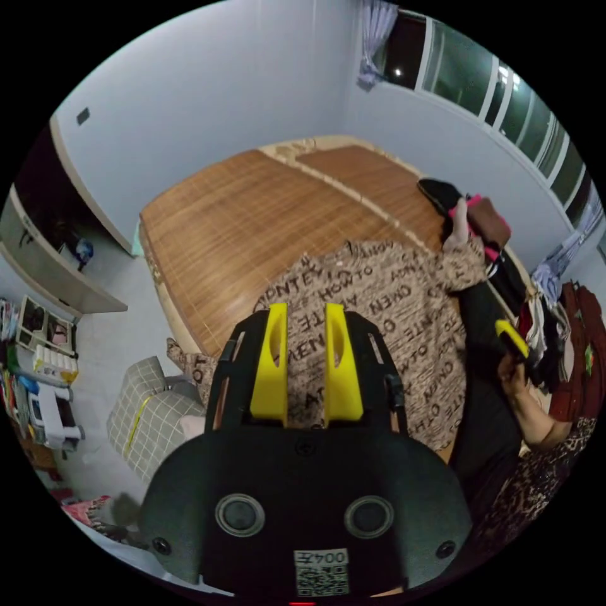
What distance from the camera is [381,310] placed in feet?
1.68

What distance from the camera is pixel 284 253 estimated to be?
1.884 ft

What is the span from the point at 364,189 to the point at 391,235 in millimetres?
345

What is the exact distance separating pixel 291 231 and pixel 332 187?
38.9 cm

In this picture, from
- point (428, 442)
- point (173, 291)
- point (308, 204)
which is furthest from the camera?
point (308, 204)

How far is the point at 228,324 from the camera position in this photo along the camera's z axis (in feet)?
1.55

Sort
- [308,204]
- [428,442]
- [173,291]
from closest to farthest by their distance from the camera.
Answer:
[428,442] < [173,291] < [308,204]

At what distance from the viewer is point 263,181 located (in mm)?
744

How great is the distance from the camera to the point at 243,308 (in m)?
0.49

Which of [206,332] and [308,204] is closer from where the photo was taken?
[206,332]

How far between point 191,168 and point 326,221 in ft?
4.90

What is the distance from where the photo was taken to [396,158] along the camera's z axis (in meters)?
1.04

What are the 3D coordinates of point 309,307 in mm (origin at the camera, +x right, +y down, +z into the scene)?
(9, -3, 504)

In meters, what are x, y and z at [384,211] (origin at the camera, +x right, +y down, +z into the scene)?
(0.363, -0.451, 0.715)

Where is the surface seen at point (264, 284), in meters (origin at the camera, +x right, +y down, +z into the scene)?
(-0.128, -0.072, 0.526)

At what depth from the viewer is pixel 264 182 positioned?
2.428 feet

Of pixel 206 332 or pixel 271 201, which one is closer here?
pixel 206 332

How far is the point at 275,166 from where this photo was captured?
2.662 ft

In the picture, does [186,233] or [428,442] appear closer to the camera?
[428,442]

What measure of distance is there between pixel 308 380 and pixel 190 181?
3.936 ft

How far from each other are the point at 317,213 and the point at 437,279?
21.11 inches

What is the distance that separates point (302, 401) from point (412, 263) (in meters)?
0.60

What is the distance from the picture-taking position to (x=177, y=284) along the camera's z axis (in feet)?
1.68
